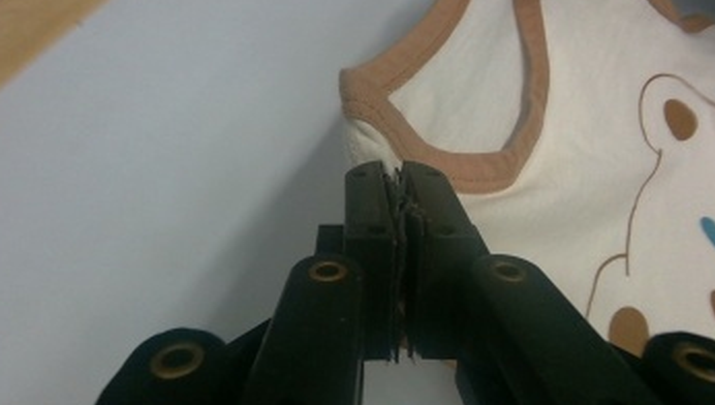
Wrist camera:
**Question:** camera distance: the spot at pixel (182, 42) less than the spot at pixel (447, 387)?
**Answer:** No

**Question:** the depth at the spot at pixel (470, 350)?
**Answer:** Roughly 75 mm

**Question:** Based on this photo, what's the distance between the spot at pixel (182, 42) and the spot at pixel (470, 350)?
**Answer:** Roughly 254 mm

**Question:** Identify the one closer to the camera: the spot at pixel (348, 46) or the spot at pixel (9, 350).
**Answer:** The spot at pixel (9, 350)

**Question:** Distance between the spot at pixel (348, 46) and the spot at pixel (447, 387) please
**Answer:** Roughly 190 mm

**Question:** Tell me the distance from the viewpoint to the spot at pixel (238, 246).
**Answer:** Roughly 206 mm

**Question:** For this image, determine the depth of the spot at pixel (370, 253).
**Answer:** Roughly 81 mm

